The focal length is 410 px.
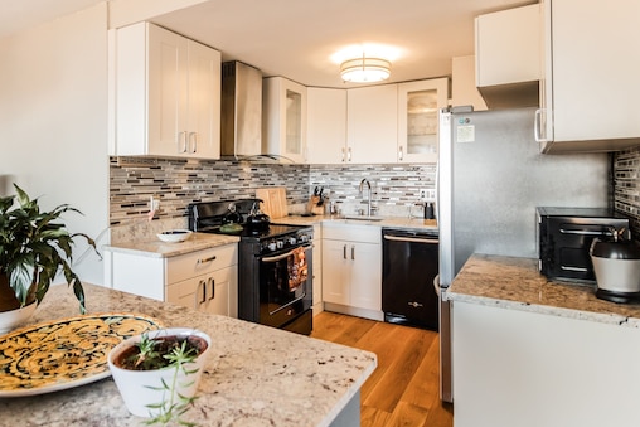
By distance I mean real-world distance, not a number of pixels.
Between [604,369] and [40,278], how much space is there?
5.36ft

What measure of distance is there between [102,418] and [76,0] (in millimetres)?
2686

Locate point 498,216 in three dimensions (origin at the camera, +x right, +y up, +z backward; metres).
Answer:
(0.90, -0.01, -2.09)

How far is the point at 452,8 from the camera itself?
2228 mm

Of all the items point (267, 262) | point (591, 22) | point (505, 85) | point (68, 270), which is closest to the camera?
point (68, 270)

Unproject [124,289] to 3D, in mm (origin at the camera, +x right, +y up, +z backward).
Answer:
(-1225, -470, -2561)

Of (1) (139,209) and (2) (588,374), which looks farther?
(1) (139,209)

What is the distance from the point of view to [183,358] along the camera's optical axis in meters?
0.69

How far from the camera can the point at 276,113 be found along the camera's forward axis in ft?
12.1

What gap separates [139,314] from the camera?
1.26 meters

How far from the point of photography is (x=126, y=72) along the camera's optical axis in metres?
2.53

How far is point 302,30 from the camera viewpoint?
8.39 feet

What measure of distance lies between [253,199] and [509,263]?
2461 mm

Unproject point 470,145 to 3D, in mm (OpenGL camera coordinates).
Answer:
(779, 355, -2117)

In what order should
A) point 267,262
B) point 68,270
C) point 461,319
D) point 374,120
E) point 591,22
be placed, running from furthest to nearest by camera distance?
point 374,120
point 267,262
point 461,319
point 591,22
point 68,270

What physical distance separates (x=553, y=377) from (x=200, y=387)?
45.7 inches

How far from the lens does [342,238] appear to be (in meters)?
3.77

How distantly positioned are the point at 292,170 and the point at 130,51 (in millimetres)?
2235

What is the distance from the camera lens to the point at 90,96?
2664 mm

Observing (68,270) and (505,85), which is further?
(505,85)

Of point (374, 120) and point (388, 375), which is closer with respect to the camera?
point (388, 375)

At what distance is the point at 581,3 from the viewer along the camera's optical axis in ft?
4.12

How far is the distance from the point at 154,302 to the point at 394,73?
9.61ft
